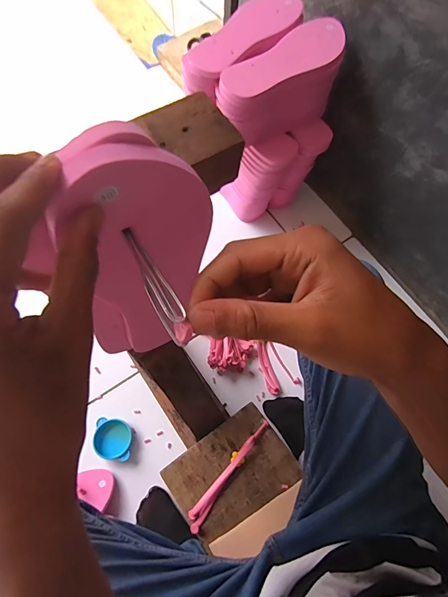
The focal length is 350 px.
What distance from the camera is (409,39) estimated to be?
0.547m

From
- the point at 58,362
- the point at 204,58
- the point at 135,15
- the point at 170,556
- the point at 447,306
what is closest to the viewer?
the point at 58,362

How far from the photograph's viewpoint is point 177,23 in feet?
4.050

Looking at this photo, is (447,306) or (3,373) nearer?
(3,373)

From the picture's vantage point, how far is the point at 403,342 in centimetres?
17.9

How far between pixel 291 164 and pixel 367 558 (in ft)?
2.061

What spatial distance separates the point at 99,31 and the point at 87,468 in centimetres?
129.2

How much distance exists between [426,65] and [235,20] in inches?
12.88

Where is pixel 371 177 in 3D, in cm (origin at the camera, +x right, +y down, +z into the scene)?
(31.4, -25.8, 74.2)

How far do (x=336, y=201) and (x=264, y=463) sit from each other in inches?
24.38

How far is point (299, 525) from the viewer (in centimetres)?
40.6

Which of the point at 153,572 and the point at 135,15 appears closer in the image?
the point at 153,572

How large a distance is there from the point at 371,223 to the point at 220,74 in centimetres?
46.2

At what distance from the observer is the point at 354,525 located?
0.375 meters

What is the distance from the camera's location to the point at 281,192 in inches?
32.16

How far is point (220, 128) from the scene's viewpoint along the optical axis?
23.5 centimetres

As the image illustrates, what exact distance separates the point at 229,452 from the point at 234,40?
2.275 ft

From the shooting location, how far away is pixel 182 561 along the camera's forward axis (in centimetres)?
40.2

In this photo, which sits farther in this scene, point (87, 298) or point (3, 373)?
point (87, 298)

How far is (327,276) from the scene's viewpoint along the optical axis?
0.176m

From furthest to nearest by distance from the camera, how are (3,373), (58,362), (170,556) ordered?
1. (170,556)
2. (58,362)
3. (3,373)

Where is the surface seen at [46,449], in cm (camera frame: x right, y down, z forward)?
(-7.3, 6.2, 14.3)

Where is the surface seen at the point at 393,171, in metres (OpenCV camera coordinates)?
(0.335, -0.251, 0.692)
